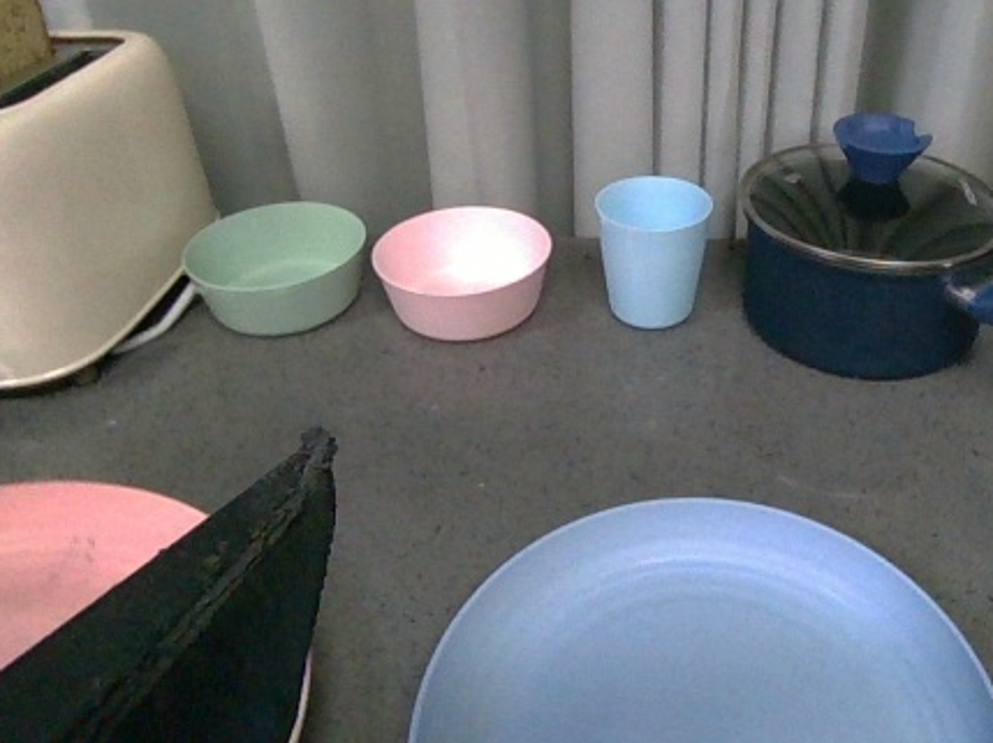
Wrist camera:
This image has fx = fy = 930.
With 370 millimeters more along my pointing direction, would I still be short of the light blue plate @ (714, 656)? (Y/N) N
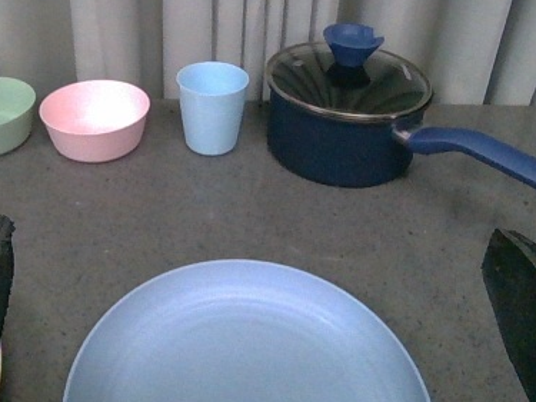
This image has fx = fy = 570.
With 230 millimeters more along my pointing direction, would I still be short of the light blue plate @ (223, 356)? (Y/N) N
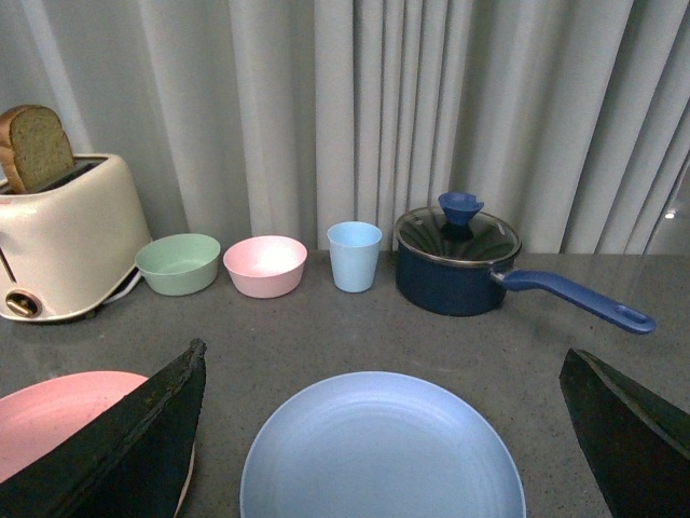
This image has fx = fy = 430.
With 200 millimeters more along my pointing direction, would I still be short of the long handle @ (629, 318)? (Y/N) Y
